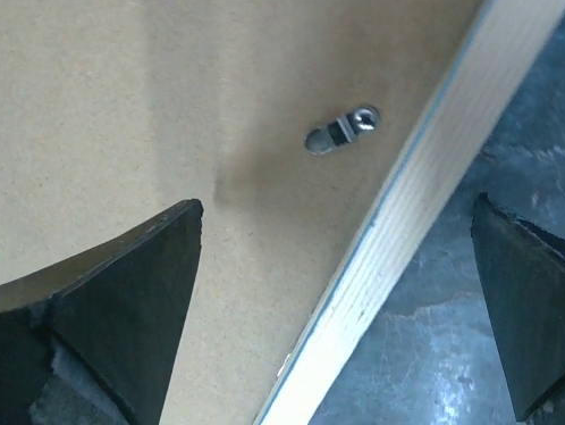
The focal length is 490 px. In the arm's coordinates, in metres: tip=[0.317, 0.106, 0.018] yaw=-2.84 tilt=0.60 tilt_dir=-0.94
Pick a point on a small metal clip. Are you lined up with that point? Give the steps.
Small metal clip: at (328, 138)
Going straight down, the gripper lands at: (343, 195)
Error right in the picture ≈ -0.004 m
Error up in the picture ≈ 0.019 m
Picture right, in the arm's axes = (cos(yaw), sin(yaw)) = (cos(-2.84), sin(-2.84)) = (-0.955, -0.297)
Picture up, in the arm's axes = (-sin(yaw), cos(yaw)) = (0.297, -0.955)
Move = error right * picture right + error up * picture up = -0.004 * (-0.955, -0.297) + 0.019 * (0.297, -0.955) = (0.009, -0.017) m
New position = tip + move = (0.317, 0.106) + (0.009, -0.017) = (0.326, 0.089) m
Length of the move = sqrt(0.009^2 + (-0.017)^2) = 0.019 m
Lined up (within 0.02 m)? 0.019 < 0.02, so yes
